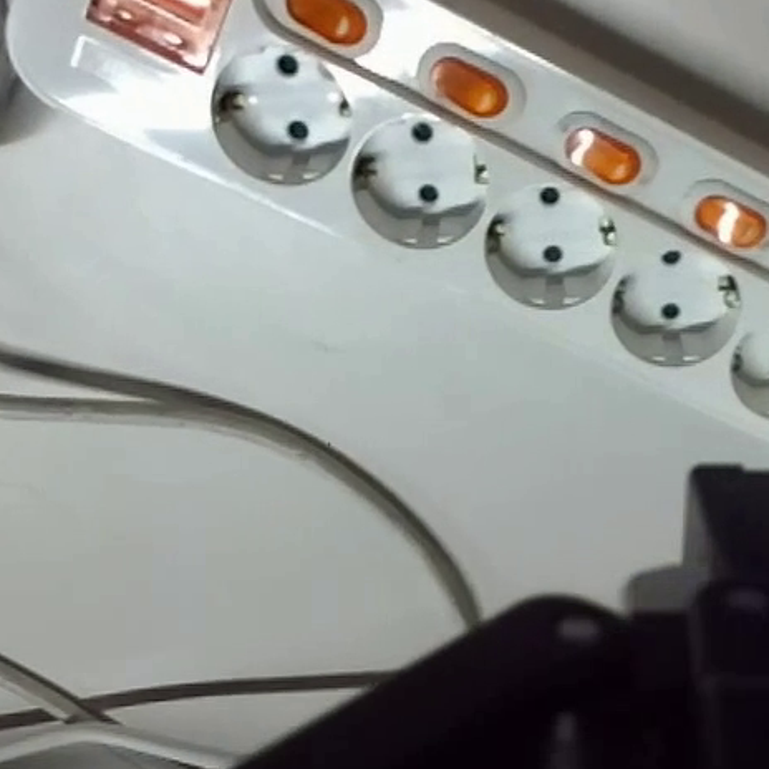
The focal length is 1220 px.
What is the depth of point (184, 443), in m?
0.440
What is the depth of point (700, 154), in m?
0.344
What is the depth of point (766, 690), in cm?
10.4
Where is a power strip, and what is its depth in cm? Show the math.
Pixel: (232, 29)
Opposite edges: (455, 298), (583, 54)
Span in pixels = √((583 − 455)² + (298 − 54)²) = 276 px
Physical span ≈ 7.9 cm
Distance from the camera = focal length × physical span / span in pixels = 1220 × 7.9 / 276 = 34.9 cm
